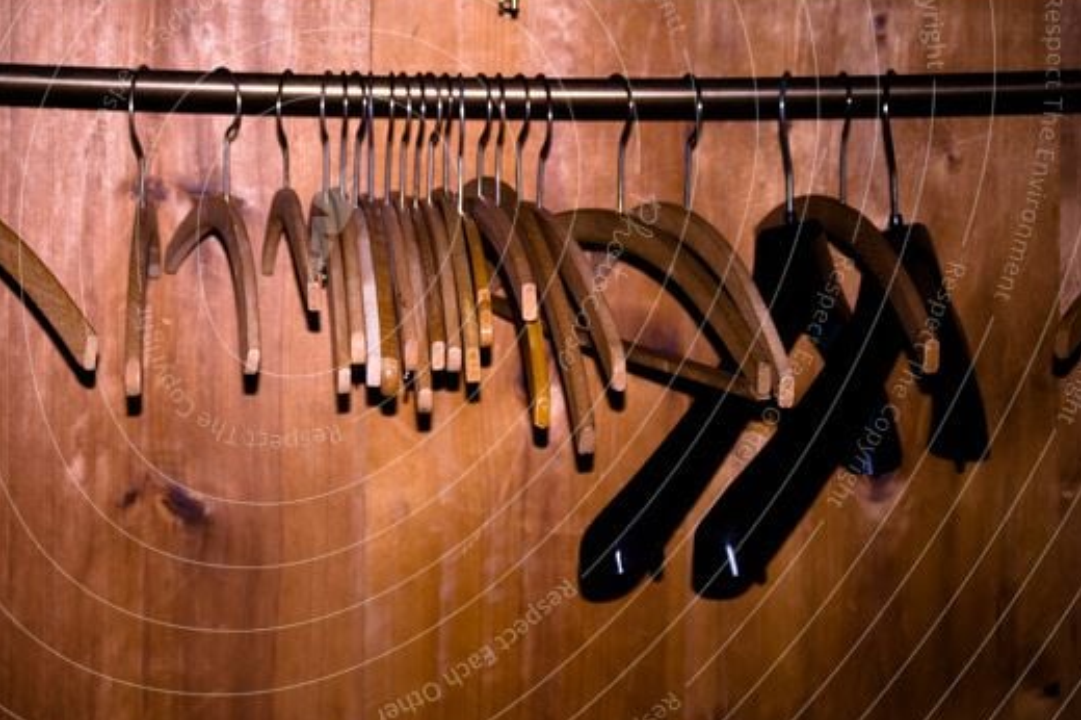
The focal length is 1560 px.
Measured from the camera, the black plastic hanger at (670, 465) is 930mm away.
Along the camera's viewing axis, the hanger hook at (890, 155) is 957mm out.
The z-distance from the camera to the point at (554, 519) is 1071mm.
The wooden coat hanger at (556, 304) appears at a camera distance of 857mm.
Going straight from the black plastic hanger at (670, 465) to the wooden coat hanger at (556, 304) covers 145mm.
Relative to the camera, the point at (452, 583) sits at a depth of 1071mm.
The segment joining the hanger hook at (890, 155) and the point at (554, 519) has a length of 328mm.
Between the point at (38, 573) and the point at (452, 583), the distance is 284mm.
